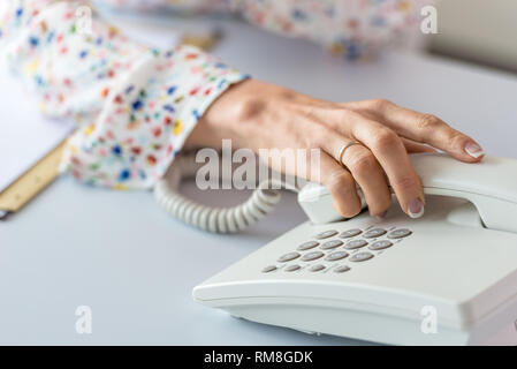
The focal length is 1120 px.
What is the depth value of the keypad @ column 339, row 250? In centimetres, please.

63.6 centimetres

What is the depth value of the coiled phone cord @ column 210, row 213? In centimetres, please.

72.9 centimetres

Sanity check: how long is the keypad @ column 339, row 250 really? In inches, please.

3.5 inches

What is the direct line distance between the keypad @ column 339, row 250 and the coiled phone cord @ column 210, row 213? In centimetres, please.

12.3 centimetres

